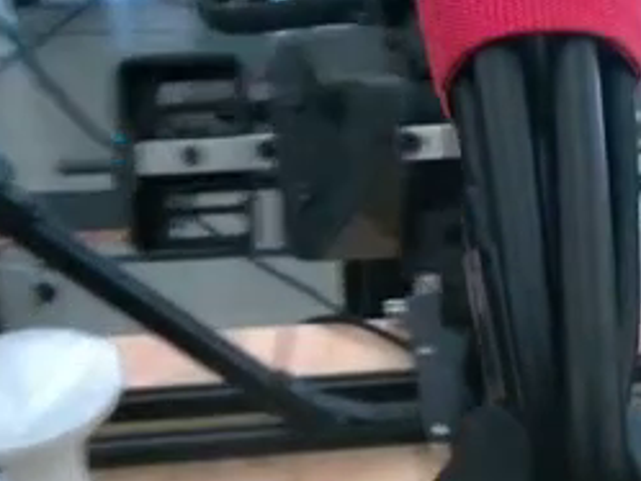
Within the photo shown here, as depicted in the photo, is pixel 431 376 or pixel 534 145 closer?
pixel 534 145

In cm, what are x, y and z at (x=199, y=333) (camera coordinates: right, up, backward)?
(-7.9, -6.4, -59.1)

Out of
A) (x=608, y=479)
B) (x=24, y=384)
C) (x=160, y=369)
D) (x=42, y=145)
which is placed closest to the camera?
(x=608, y=479)

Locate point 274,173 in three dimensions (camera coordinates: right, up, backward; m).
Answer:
(-0.011, 0.018, -0.237)

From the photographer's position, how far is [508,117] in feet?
0.321

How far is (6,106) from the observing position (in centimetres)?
414.1

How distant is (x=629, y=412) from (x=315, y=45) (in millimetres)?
146

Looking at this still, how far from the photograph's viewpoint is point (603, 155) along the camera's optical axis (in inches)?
3.74

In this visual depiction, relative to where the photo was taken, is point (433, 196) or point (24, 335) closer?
point (433, 196)

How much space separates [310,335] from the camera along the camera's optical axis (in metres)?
0.773

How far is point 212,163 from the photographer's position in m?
0.237

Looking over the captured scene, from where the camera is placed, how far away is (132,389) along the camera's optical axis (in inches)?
27.38

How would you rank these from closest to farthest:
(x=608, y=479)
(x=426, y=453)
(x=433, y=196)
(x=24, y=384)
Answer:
(x=608, y=479), (x=433, y=196), (x=24, y=384), (x=426, y=453)

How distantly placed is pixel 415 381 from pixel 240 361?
14.7 cm

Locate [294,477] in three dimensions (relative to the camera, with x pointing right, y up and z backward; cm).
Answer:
(-1.7, -17.1, -60.4)

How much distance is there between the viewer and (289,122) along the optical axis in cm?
21.8

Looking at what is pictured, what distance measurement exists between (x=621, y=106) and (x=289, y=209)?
0.129m

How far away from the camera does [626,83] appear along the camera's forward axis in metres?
0.100

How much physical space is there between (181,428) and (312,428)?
4.08 inches

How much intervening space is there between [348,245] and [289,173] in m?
0.024

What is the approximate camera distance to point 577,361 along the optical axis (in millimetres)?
88

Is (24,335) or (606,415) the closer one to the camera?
(606,415)
